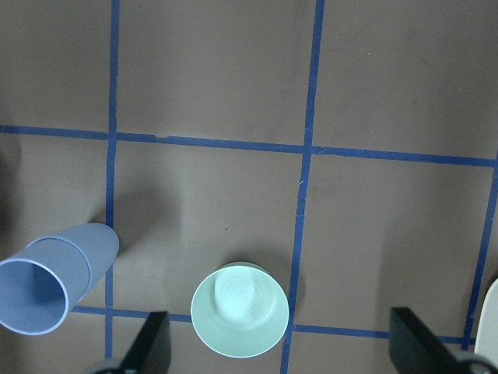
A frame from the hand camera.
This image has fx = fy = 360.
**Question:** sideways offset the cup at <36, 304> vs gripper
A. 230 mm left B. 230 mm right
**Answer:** A. 230 mm left

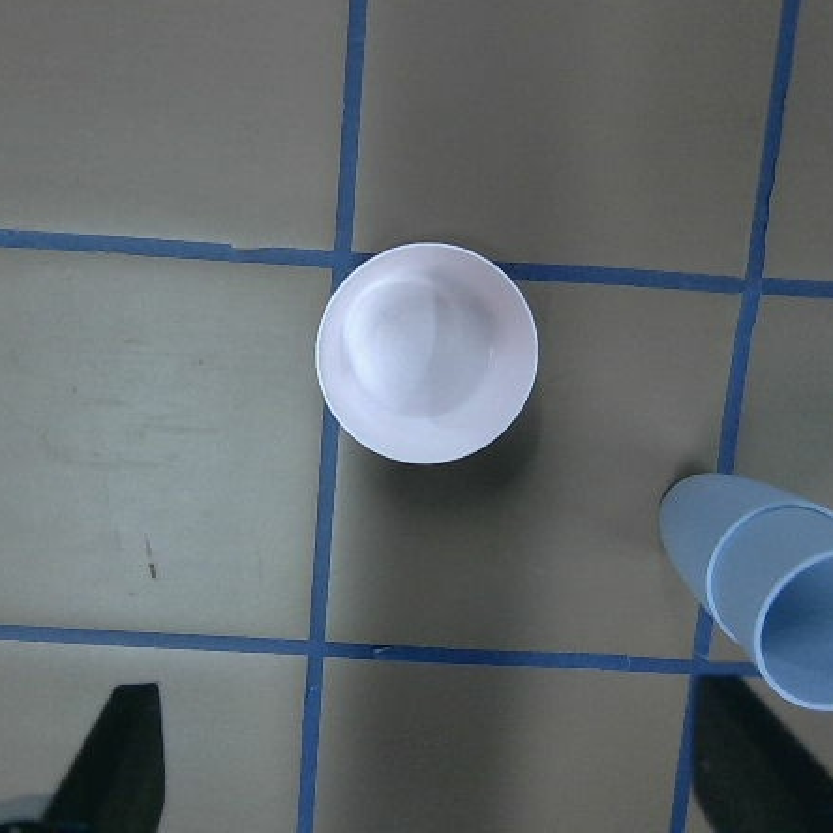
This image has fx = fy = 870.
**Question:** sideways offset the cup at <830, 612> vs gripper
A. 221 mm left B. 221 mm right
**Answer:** B. 221 mm right

